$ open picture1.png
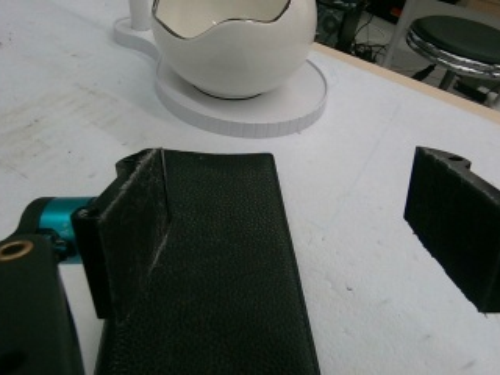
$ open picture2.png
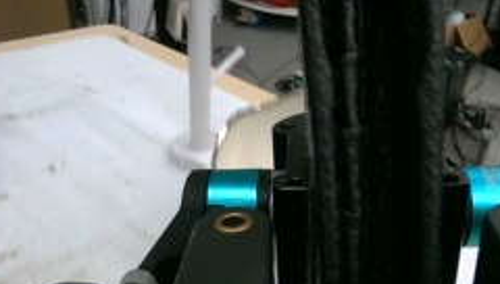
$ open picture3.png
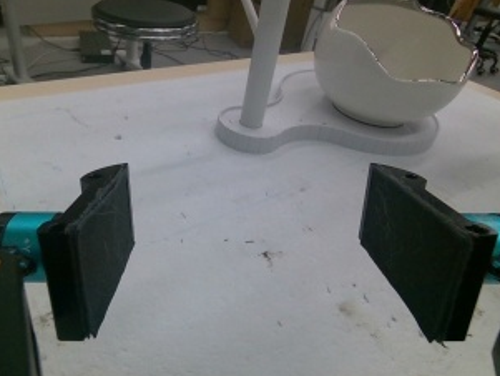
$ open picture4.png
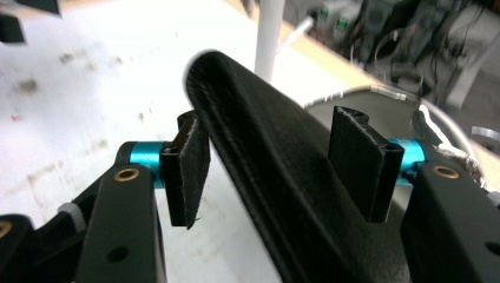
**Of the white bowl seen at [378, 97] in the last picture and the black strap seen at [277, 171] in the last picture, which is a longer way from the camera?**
The white bowl is deeper.

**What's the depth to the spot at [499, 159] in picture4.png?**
Somewhere near 31.1 cm.

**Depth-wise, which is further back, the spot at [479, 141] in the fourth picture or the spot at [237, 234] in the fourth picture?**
That's the spot at [479, 141] in the fourth picture.

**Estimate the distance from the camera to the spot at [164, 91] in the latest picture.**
It's roughly 32.8 cm from the lens.

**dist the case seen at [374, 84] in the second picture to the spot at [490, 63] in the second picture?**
~303.6 cm

